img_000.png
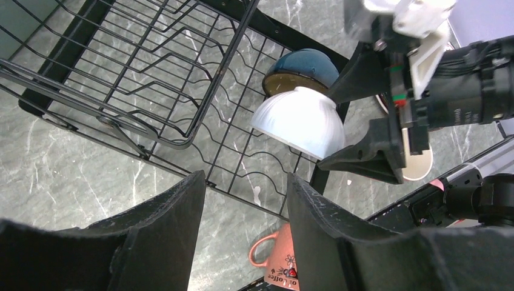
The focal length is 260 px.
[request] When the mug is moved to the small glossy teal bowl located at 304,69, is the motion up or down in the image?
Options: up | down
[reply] up
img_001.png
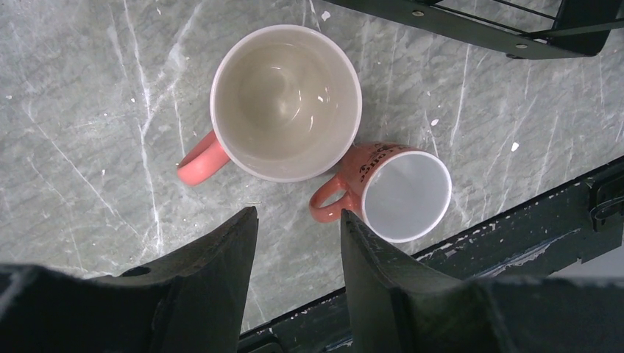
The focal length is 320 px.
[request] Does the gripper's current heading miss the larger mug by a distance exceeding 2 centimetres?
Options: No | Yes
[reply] Yes
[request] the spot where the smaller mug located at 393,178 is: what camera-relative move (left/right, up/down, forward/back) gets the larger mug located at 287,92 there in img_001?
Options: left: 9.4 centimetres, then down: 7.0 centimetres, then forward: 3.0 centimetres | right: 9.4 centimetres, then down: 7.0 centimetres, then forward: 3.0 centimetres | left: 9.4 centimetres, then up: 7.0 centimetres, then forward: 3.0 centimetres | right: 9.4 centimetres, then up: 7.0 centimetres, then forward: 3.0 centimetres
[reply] right: 9.4 centimetres, then down: 7.0 centimetres, then forward: 3.0 centimetres
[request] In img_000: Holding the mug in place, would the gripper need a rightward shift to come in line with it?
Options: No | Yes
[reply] Yes
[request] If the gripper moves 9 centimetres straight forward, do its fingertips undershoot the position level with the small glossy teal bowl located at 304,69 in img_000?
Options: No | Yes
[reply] Yes
